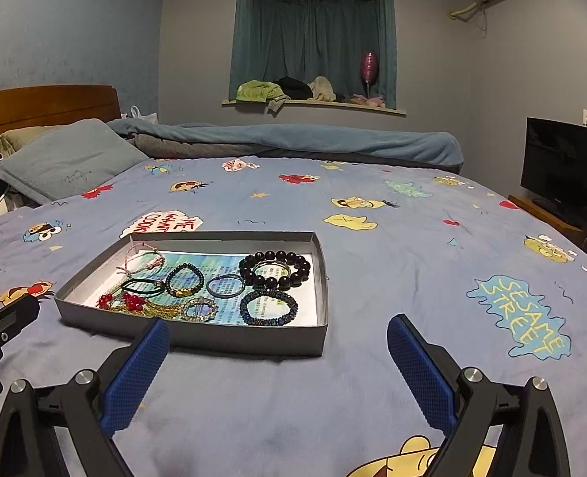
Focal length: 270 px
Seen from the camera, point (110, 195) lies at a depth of 64.3 cm.
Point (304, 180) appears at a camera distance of 81.9 cm.
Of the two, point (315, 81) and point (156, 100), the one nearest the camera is point (156, 100).
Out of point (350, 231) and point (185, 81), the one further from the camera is point (185, 81).
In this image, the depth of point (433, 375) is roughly 6.9 cm.
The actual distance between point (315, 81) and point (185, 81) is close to 123.9 cm.
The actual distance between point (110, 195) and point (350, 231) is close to 65.1 cm.
